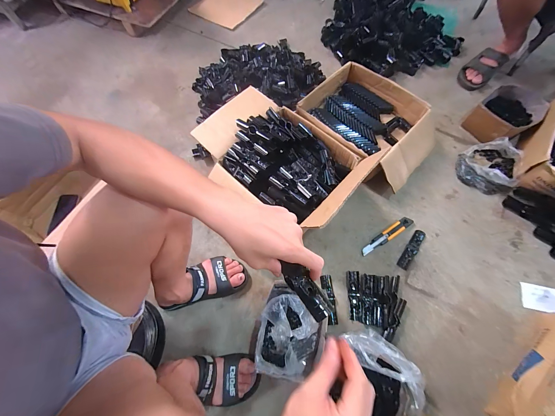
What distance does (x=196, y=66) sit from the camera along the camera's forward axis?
1.04 metres

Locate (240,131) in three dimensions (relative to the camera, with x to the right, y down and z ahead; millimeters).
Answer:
(-106, -222, 722)

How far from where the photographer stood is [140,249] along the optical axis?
37.7cm

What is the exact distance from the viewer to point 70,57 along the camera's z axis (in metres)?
1.14

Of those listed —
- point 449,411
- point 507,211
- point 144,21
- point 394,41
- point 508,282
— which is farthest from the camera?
point 144,21

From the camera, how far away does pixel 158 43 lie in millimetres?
1149

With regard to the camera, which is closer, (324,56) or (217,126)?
(217,126)

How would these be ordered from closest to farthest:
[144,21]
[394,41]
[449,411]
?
[449,411]
[394,41]
[144,21]

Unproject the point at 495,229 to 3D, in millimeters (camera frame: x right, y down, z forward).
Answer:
(660, 65, 756)

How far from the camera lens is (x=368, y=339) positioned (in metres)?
0.58

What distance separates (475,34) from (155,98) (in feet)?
4.42

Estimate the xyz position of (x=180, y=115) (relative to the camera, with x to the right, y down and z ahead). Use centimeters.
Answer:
(-38.3, -36.5, 98.4)

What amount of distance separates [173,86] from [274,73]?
0.41 m

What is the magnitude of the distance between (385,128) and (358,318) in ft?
1.97

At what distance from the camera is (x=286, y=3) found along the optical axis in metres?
1.21

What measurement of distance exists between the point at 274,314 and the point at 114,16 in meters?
1.43

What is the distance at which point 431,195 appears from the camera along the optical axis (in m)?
0.80

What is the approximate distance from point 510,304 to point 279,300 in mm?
626

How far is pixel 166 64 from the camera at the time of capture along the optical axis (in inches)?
43.51

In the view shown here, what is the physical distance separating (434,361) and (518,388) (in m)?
0.16

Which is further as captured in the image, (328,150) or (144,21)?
(144,21)

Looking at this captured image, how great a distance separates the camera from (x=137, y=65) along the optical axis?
1.12 metres

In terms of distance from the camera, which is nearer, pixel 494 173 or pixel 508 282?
pixel 508 282
